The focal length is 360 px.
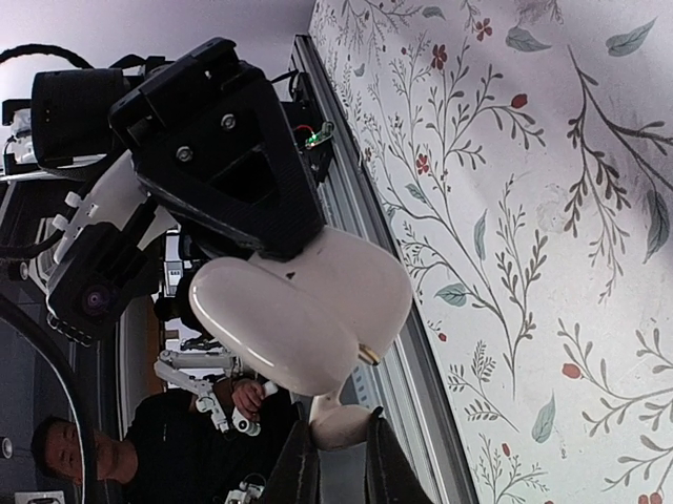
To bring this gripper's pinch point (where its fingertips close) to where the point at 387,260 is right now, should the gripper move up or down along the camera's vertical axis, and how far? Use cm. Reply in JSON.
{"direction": "up", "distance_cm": 4.9}

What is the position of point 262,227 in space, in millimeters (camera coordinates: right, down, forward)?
(-23, -7, 107)

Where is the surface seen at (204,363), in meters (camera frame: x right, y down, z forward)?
(-0.406, 0.346, 1.007)

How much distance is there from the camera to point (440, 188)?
8.92 inches

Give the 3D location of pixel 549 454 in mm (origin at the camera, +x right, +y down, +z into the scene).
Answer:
(107, 103, 139)

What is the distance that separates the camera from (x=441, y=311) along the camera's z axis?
23.3 cm

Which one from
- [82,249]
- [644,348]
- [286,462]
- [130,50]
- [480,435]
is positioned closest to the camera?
[286,462]

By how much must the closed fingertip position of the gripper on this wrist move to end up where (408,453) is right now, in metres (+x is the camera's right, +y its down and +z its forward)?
(0.059, 0.122, 0.178)

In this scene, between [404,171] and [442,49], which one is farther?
[404,171]

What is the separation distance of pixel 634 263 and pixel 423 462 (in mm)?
225

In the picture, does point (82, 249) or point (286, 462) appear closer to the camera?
point (286, 462)

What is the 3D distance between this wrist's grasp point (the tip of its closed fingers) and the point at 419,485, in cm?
3.7

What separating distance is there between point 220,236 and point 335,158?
0.936 ft

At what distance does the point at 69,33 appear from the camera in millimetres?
417

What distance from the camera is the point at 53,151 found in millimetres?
155

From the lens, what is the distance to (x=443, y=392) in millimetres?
250

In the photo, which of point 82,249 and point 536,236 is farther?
point 536,236

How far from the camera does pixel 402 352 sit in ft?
0.929

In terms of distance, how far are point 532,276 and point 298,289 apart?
0.410 feet

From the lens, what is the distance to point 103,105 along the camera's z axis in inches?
6.51

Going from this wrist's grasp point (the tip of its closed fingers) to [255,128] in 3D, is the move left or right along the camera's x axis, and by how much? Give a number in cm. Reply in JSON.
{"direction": "left", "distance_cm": 3.4}

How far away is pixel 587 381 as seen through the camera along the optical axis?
0.125 metres

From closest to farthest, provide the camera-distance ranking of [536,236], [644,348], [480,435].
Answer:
1. [644,348]
2. [536,236]
3. [480,435]

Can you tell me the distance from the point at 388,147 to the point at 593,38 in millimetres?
193

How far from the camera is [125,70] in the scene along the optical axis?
6.94 inches

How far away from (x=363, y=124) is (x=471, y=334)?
222 millimetres

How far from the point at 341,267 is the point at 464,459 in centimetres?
22.1
